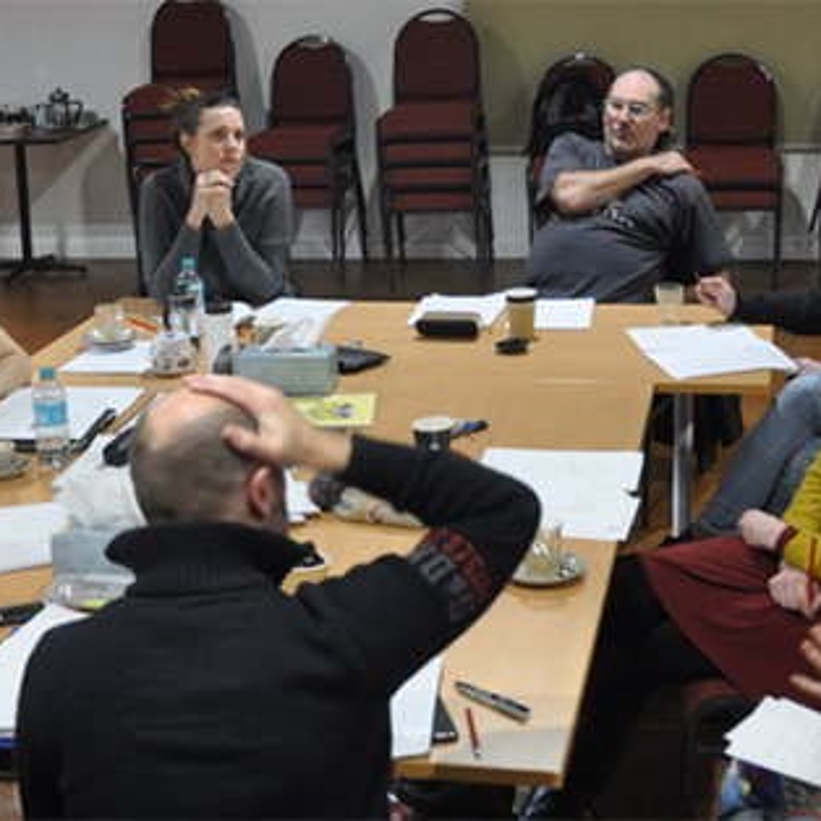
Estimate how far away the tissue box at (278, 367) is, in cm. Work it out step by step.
Opposite edges: (231, 368), (338, 370)
Actual size parallel to the image plane ≈ 25.2 cm
Size in the image = √((338 − 231)² + (370 − 368)²) = 107 px
Focal length ≈ 1460 px
Depth = focal length × actual size ÷ size in the image = 1460 × 25.2 ÷ 107 = 343.9 cm
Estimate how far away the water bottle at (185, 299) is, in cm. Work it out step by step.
Opposite edges: (191, 257), (183, 334)
Actual size parallel to the image plane ≈ 21.2 cm
Size in the image = √((191 − 183)² + (334 − 257)²) = 77 px
Depth = focal length × actual size ÷ size in the image = 1460 × 21.2 ÷ 77 = 402.0 cm
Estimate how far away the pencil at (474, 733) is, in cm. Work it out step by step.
Opposite edges: (468, 707), (478, 759)
Actual size parallel to the image plane ≈ 7.4 cm
Size in the image = √((478 − 468)² + (759 − 707)²) = 53 px
Depth = focal length × actual size ÷ size in the image = 1460 × 7.4 ÷ 53 = 203.8 cm
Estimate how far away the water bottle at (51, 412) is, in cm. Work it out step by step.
Opposite edges: (48, 367), (53, 470)
Actual size parallel to the image plane ≈ 21.7 cm
Size in the image = √((53 − 48)² + (470 − 367)²) = 103 px
Depth = focal length × actual size ÷ size in the image = 1460 × 21.7 ÷ 103 = 307.6 cm
